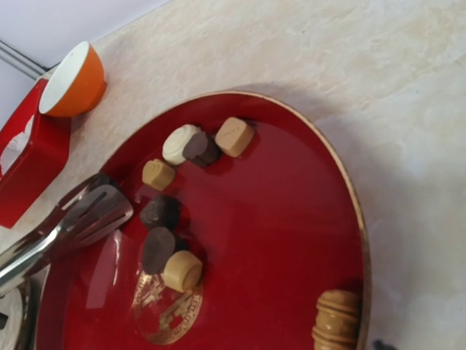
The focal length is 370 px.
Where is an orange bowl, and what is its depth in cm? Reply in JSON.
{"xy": [73, 82], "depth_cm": 43.5}
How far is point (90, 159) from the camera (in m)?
0.432
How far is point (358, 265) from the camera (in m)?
0.176
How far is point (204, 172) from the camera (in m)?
0.282
